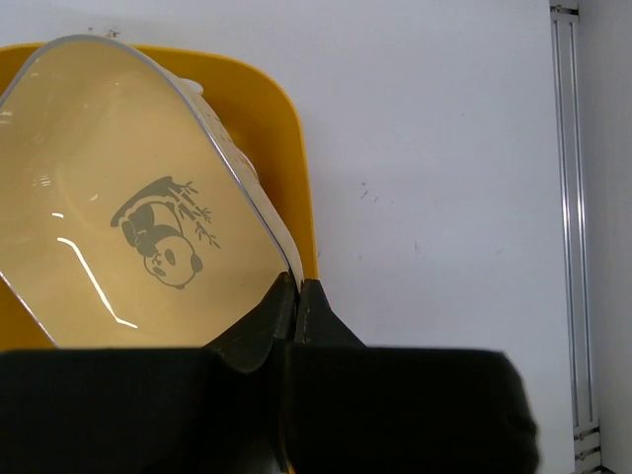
**Question:** How far away from the viewer does the point at (486, 270) sit in inches? A rough figure will do.
**Answer:** Approx. 19 inches

**Question:** How far away from the viewer does the point at (287, 34) sit in inches? A rough figure will do.
**Answer:** Approx. 15 inches

**Question:** How far away from the viewer does the point at (483, 274) sit in inches? A rough figure will do.
**Answer:** Approx. 19 inches

**Question:** How far away from the viewer does the point at (182, 335) sit in inches? A rough figure will do.
**Answer:** Approx. 7 inches

